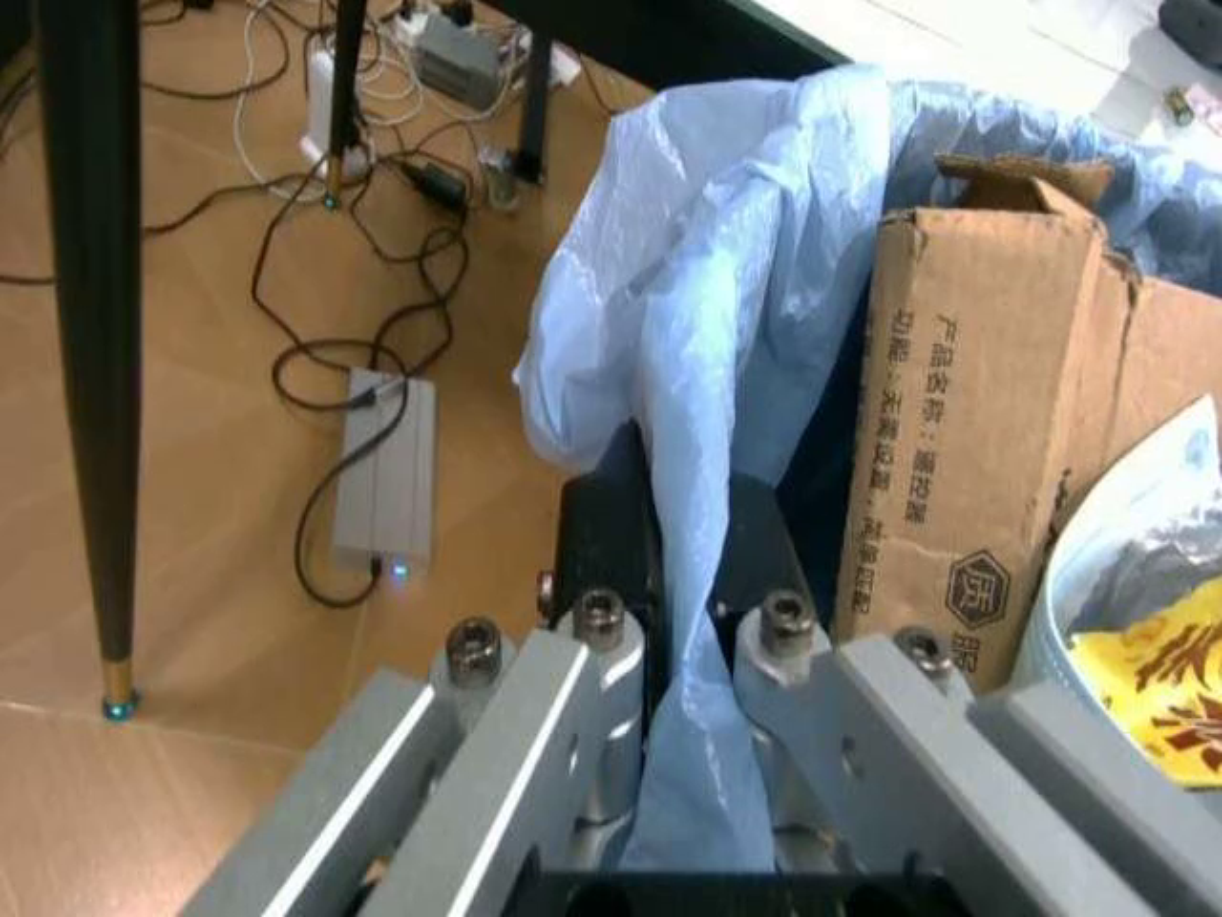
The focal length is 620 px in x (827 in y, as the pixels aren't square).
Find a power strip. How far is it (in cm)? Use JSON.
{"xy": [382, 476], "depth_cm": 91.1}
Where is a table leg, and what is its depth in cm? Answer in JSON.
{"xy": [86, 344], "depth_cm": 42.4}
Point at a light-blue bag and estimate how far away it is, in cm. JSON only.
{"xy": [707, 287], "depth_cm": 10.5}
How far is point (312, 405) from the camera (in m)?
0.951
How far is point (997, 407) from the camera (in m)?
0.120
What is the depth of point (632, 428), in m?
0.133
